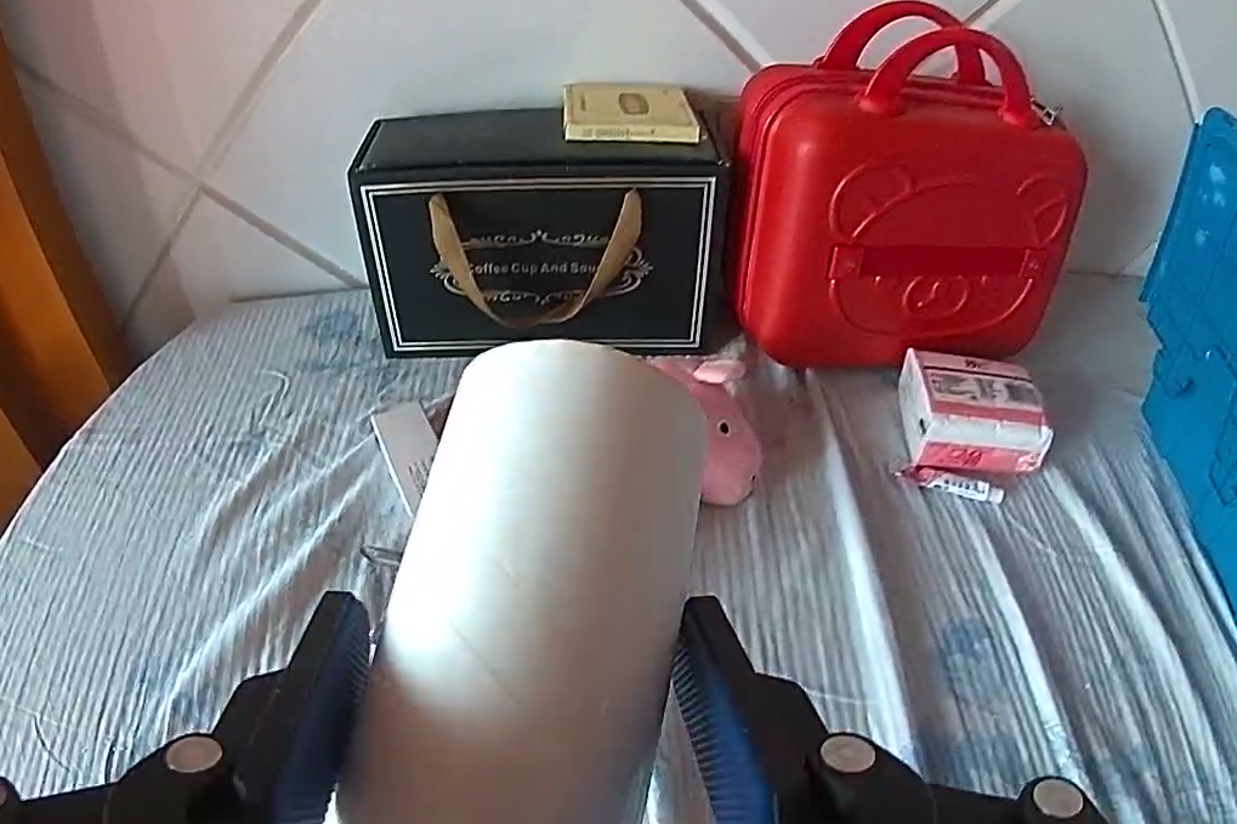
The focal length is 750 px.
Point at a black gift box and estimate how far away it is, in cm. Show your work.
Location: (540, 242)
Edge pixels: (360, 233), (722, 230)
Size in pixels = sqrt((722 - 360)^2 + (233 - 230)^2) = 362 px
Real size: about 27.2 cm
Distance = focal length * real size / size in pixels = 750 * 27.2 / 362 = 56.4 cm
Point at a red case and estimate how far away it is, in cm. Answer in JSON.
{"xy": [908, 205], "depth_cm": 46.1}
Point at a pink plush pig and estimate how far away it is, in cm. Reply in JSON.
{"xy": [727, 436], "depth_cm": 48.4}
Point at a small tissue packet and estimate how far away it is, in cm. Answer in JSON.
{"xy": [977, 413], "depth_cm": 48.1}
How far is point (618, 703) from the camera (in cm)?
9.4
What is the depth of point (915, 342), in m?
0.544
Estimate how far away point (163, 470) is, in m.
0.561
